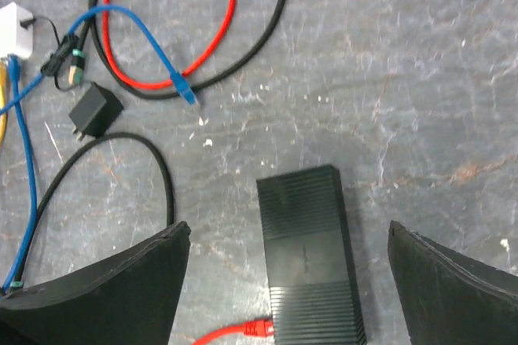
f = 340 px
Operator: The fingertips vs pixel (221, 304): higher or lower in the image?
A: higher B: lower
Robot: A
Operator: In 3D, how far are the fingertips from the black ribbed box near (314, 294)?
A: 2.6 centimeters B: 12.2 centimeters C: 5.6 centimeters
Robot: B
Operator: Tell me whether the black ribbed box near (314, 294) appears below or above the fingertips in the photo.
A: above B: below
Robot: B
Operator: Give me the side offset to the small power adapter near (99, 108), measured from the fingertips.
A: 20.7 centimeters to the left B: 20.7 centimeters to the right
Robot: A
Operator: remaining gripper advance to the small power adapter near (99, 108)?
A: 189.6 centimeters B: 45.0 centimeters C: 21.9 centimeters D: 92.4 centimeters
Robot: C
